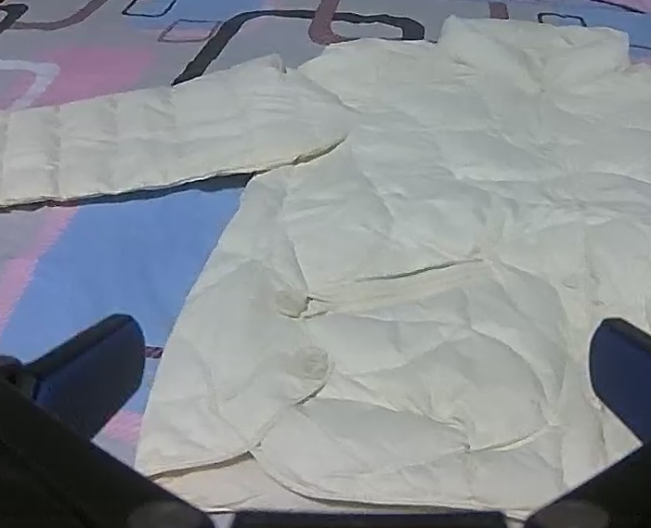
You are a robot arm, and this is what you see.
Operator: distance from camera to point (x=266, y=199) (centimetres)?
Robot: I'd say 55.4 cm.
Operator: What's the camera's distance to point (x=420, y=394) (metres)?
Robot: It's 0.412 m away.
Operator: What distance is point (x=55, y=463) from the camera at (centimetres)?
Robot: 7.5 cm, roughly.
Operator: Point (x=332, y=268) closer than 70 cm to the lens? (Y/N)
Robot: Y
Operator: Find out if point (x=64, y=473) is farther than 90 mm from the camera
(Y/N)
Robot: N
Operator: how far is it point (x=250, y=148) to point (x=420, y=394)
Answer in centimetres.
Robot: Estimated: 28.9 cm.
